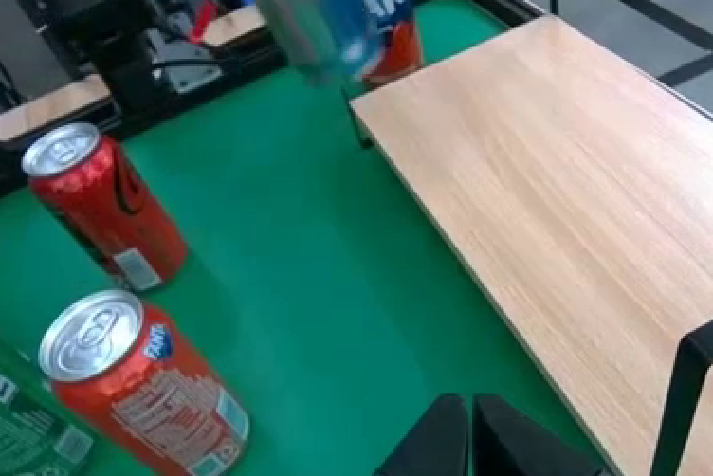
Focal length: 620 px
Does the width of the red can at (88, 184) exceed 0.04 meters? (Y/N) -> Y
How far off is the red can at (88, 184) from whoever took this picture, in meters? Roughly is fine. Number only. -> 0.41
